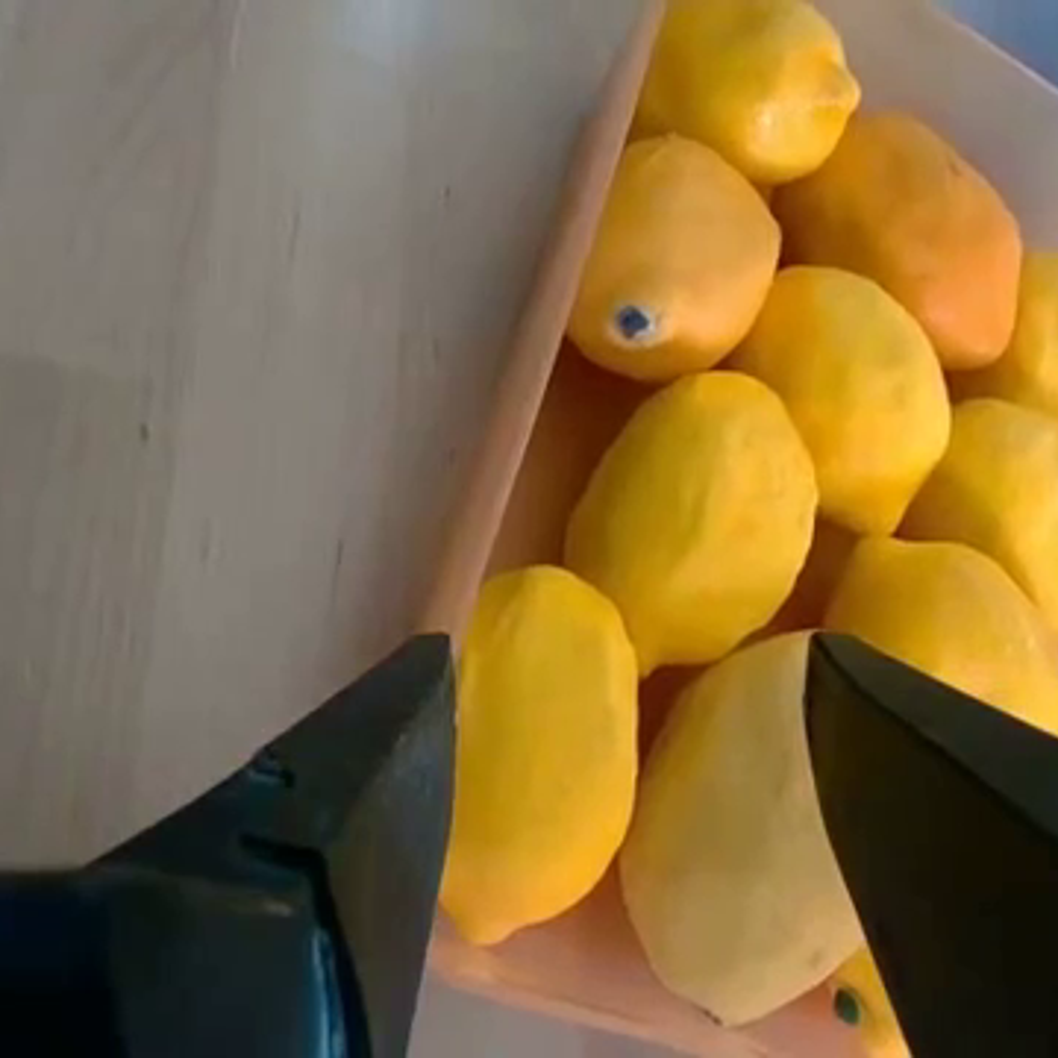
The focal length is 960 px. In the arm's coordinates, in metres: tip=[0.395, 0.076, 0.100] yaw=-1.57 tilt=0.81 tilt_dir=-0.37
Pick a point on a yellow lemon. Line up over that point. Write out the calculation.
Yellow lemon: at (686, 251)
Going straight down, the gripper lands at: (399, 791)
Error right in the picture ≈ 0.043 m
Error up in the picture ≈ 0.111 m
Picture right, in the arm's axes = (cos(yaw), sin(yaw)) = (cos(-1.57), sin(-1.57)) = (0.001, -1.000)
Picture up, in the arm's axes = (-sin(yaw), cos(yaw)) = (1.000, 0.001)
Move = error right × picture right + error up × picture up = 0.043 × (0.001, -1.000) + 0.111 × (1.000, 0.001) = (0.111, -0.043) m
New position = tip + move = (0.395, 0.076) + (0.111, -0.043) = (0.506, 0.033) m
Distance to move = √(0.111² + (-0.043)²) = 0.119 m
Lined up before moving (within 0.02 m)? 0.119 ≥ 0.02, so no
